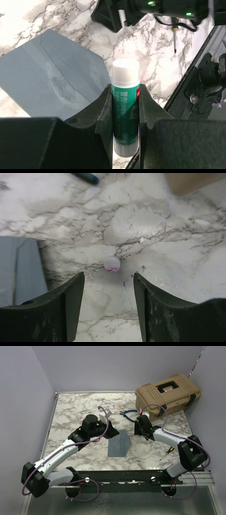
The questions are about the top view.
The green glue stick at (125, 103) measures 0.6 inches across.
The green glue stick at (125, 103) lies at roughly 4.2 inches from the camera.
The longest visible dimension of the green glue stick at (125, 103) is 2.6 inches.
